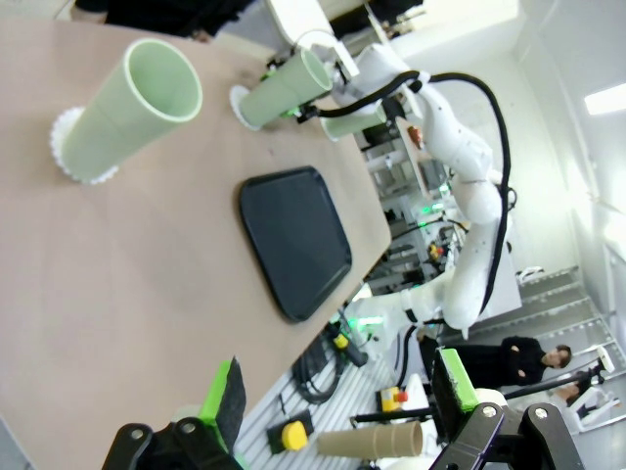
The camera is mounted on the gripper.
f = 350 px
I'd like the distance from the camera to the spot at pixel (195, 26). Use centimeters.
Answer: 68.2 cm
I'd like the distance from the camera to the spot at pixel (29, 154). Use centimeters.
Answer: 28.0 cm
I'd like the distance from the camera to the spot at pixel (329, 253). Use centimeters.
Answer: 78.7 cm
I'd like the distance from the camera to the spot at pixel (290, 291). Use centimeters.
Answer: 62.1 cm
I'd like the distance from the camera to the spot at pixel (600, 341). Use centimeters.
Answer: 297.8 cm
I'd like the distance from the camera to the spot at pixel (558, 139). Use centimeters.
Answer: 373.0 cm
